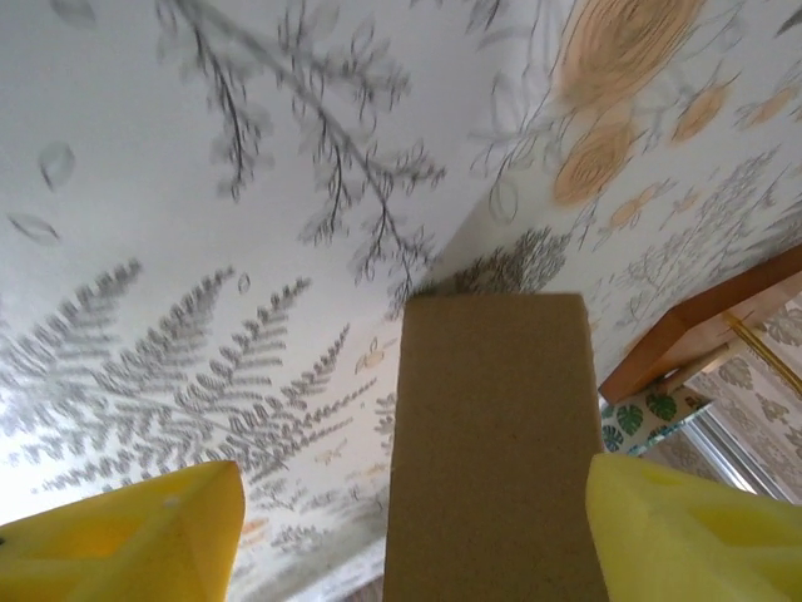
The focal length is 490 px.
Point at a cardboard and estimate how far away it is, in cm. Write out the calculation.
Position in the image: (496, 414)
Endpoints: (394, 448), (600, 448)
Size in the image = 600 - 394 = 206 px
True size ≈ 4.9 cm
Depth = focal length · true size / size in the image = 490 · 4.9 / 206 = 11.7 cm
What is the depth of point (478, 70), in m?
0.093
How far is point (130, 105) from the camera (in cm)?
6.8
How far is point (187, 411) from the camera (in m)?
0.134
